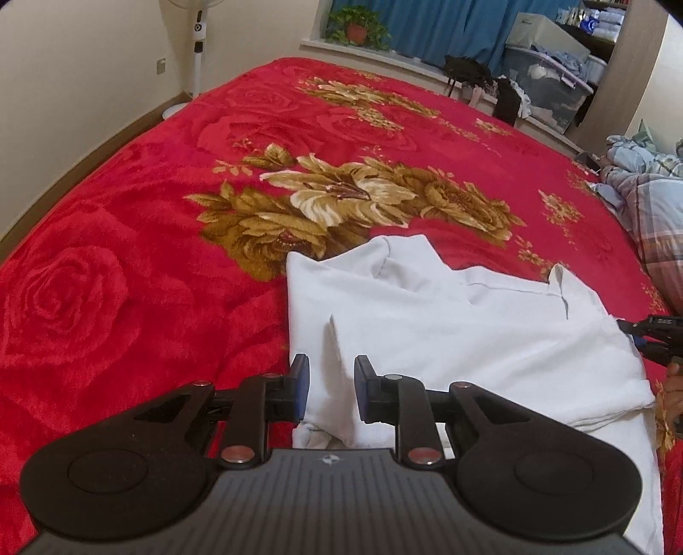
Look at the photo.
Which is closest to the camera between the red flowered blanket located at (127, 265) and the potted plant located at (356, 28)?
the red flowered blanket
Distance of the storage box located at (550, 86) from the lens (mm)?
roughly 1355 millimeters
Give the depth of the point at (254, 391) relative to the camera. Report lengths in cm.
roughly 9.1 centimeters
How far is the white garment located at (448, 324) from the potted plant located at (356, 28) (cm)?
roughly 209.4 centimeters
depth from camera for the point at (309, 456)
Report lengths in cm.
roughly 6.1 centimeters
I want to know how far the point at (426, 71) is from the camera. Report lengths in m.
roughly 1.486 meters
